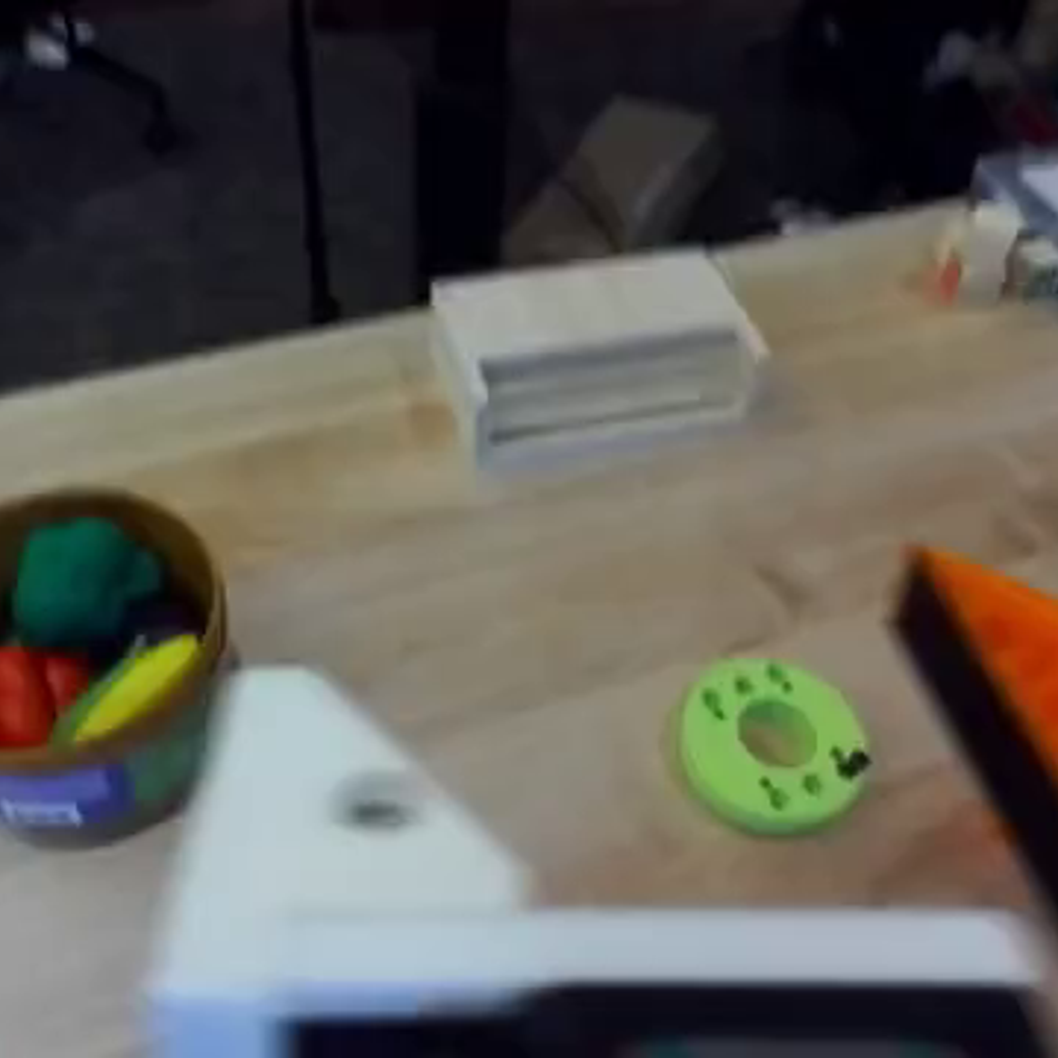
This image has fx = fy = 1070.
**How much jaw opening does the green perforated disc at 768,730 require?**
roughly 9.1 cm

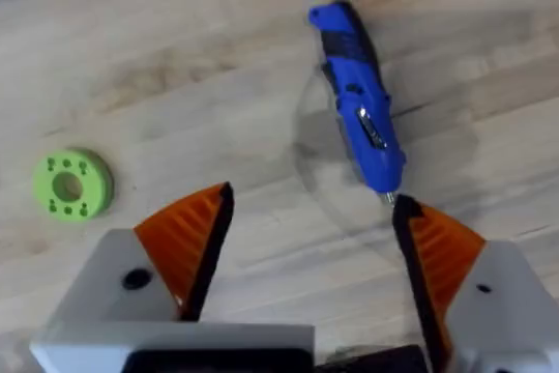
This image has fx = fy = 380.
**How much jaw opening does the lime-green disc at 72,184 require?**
roughly 9.1 cm

